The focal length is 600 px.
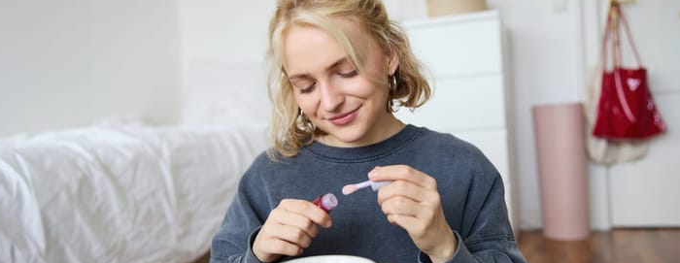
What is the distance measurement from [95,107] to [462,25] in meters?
1.73

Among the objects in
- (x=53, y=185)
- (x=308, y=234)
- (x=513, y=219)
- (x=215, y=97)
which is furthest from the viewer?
(x=215, y=97)

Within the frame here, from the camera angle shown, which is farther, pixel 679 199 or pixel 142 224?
pixel 679 199

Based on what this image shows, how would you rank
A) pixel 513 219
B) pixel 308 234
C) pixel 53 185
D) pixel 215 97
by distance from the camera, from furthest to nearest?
pixel 215 97
pixel 513 219
pixel 53 185
pixel 308 234

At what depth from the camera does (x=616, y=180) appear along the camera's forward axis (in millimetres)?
2634

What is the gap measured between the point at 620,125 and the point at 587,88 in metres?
0.25

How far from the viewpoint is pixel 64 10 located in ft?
8.96

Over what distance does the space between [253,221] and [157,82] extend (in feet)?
9.11

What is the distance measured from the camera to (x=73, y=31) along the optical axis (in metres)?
2.76

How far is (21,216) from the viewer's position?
1.29 metres

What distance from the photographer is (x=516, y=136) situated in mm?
2757

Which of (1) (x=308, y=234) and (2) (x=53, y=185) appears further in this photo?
(2) (x=53, y=185)

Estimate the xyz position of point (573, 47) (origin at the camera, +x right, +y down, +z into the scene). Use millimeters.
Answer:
(1044, -378, 2618)

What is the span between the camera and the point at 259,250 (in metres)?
0.53

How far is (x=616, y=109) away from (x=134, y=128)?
1.90 meters

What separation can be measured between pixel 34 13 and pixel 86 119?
51cm

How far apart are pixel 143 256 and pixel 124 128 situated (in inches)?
21.7

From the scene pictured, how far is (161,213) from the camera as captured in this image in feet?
5.33

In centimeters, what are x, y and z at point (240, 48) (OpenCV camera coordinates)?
(-54, -46, 333)

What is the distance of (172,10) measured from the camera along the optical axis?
3446 millimetres

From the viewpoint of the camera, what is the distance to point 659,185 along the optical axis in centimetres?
257

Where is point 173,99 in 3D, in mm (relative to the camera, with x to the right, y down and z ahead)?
(-931, -180, 3426)

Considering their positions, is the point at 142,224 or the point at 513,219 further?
the point at 513,219
